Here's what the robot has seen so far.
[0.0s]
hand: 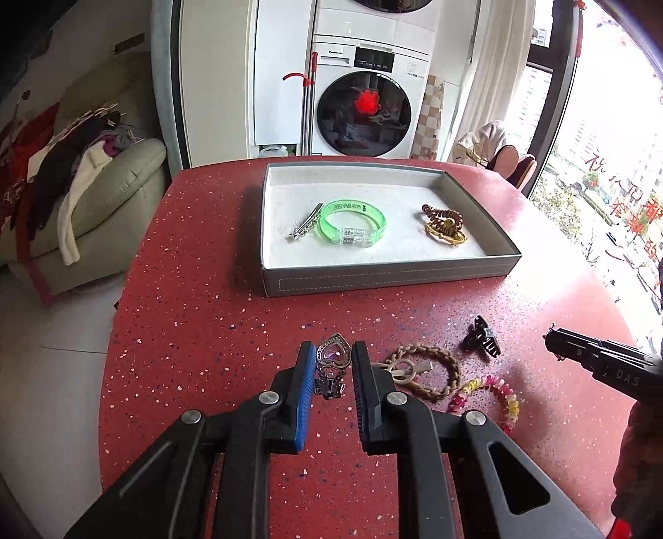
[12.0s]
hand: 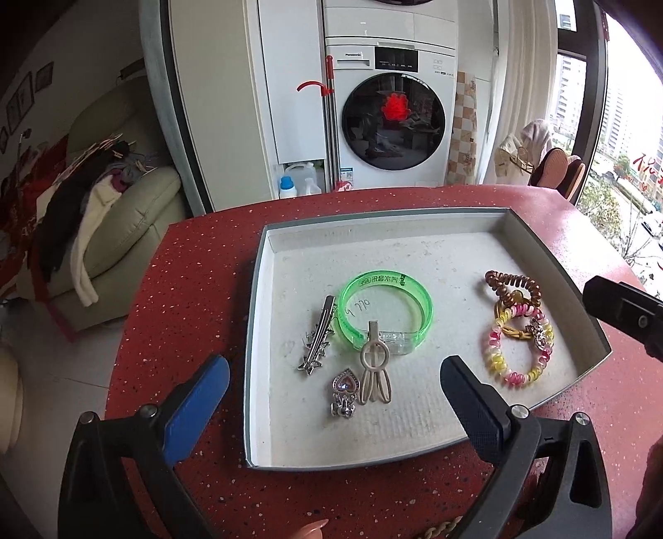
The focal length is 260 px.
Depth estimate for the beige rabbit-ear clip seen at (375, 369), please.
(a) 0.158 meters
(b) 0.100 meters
a
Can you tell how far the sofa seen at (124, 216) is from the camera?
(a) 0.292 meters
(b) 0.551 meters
b
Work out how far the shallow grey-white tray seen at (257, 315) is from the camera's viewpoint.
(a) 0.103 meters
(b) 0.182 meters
b
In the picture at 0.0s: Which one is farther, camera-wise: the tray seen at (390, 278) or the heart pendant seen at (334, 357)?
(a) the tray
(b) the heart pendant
a
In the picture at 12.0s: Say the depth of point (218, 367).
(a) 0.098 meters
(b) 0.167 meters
a
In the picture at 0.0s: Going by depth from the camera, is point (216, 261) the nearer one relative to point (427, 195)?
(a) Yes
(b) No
a
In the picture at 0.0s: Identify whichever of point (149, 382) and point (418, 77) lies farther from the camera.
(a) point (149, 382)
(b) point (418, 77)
b
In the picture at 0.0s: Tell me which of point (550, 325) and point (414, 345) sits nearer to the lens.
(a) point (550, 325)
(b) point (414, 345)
b
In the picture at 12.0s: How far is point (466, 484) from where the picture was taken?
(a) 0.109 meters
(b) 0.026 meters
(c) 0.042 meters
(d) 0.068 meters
a
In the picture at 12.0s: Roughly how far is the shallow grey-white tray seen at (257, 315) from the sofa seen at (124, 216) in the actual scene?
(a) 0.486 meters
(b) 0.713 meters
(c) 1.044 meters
b
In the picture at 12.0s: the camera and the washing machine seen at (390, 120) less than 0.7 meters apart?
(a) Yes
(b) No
b
